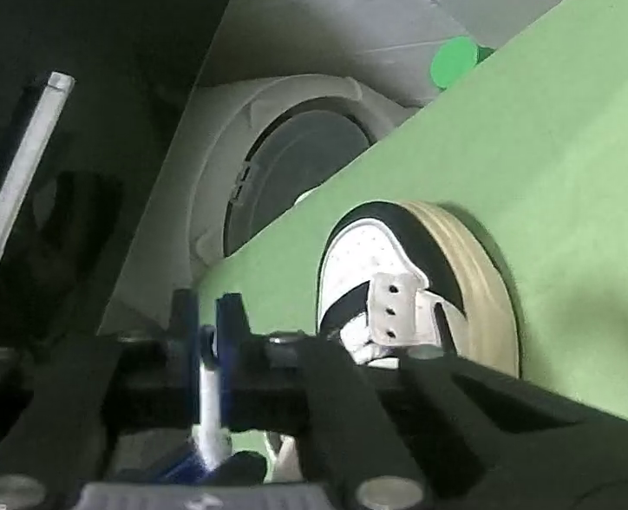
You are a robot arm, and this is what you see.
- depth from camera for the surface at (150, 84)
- Around 49.3 centimetres.
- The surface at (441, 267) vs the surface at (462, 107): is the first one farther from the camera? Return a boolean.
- False
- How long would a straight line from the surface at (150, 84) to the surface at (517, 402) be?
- Around 46.6 centimetres.
